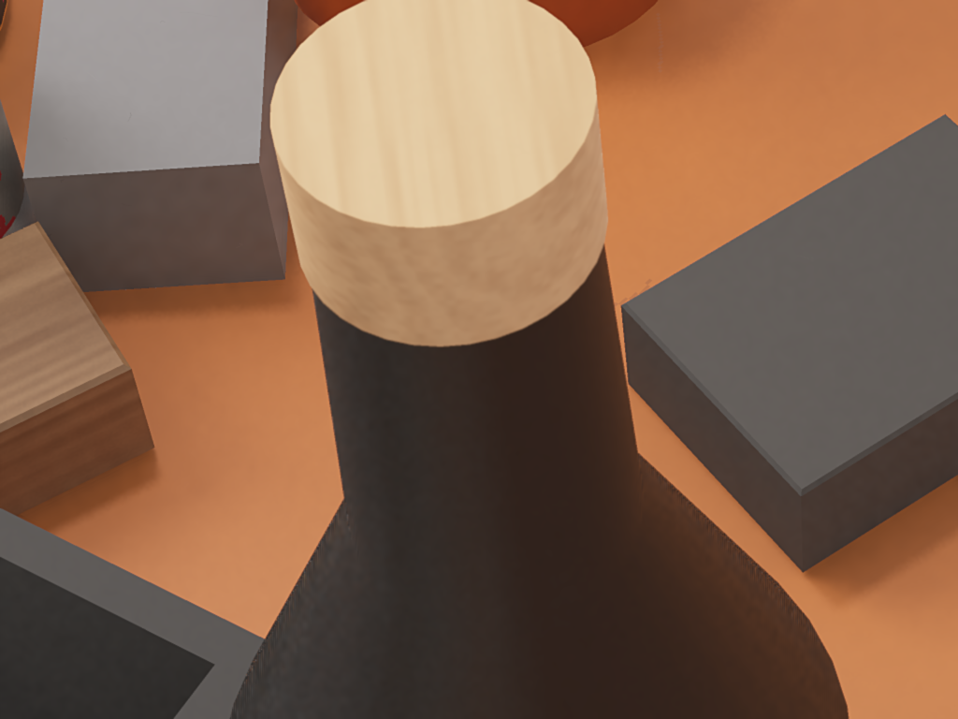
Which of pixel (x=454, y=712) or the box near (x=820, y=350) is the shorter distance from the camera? Pixel (x=454, y=712).
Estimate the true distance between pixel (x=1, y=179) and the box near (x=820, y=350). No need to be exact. 18 cm.
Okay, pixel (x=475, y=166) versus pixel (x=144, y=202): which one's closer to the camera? Pixel (x=475, y=166).
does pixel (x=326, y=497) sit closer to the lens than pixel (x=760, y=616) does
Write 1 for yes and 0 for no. 0
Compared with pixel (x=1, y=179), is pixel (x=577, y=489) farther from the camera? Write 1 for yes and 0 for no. 0
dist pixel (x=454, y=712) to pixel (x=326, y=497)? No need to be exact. 30 cm.
